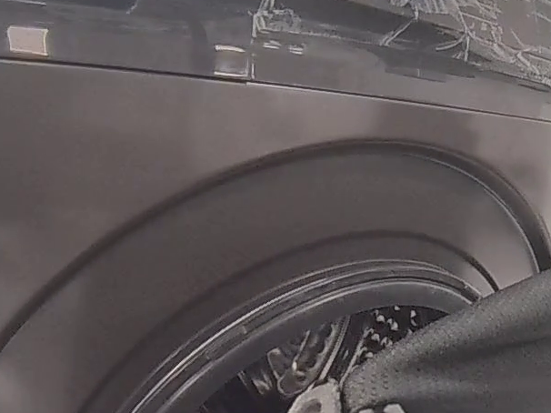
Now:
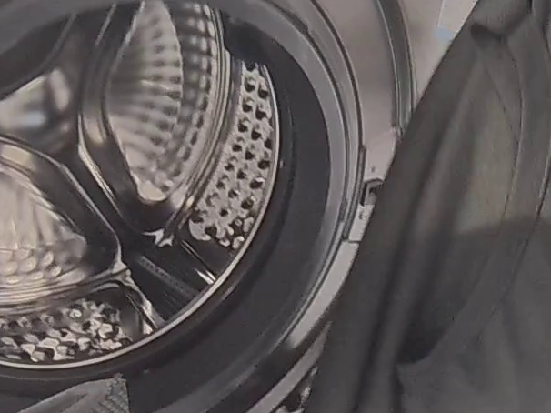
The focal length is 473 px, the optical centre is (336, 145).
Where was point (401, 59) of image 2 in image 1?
out of view
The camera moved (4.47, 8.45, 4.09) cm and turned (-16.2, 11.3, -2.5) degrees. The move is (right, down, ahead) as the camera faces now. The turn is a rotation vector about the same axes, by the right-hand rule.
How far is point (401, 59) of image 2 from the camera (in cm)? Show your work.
Match in image 1: out of view, so can't triangulate
Depth by eye ≈ 35.7 cm
